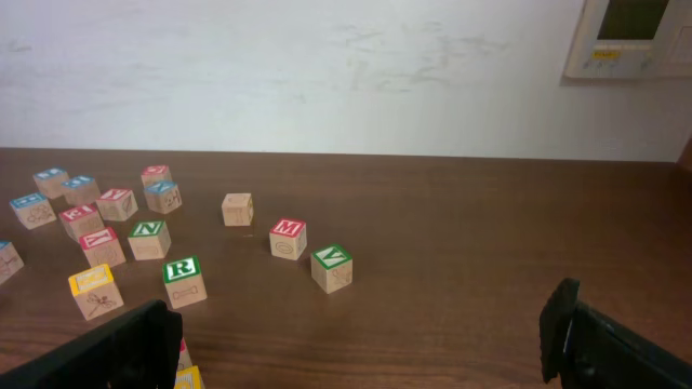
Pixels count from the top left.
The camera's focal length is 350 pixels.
- How far is the cube @ <184, 281> in front of your fingers, counting only the gripper's forward direction?
- 177 mm
- Checking alignment with the block @ <92, 284>: does the arm go left or right?
- left
- Is the block @ <92, 284> beyond where the jaws end up after a 80 mm advance along their pointing direction? Reply YES or NO.
- YES
- How far sideways must you move the gripper to be aligned with the cube @ <184, 281>?
- 142 mm left
